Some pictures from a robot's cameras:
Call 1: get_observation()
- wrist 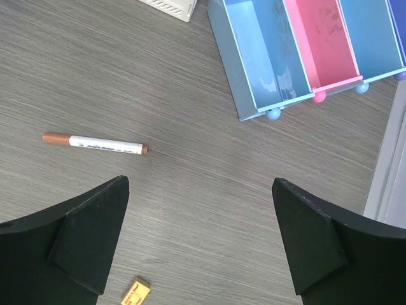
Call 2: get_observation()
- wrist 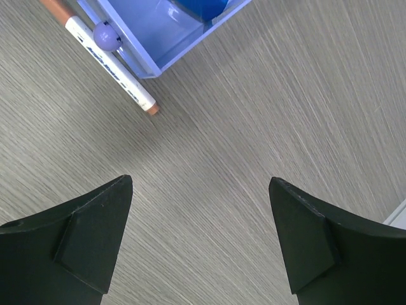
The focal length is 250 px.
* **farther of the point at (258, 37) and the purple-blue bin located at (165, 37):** The point at (258, 37).
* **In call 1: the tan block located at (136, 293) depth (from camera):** 30.6 centimetres.
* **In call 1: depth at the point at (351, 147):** 39.1 centimetres.
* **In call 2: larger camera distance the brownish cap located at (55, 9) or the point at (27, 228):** The brownish cap located at (55, 9).
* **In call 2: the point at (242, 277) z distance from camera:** 30.9 centimetres.
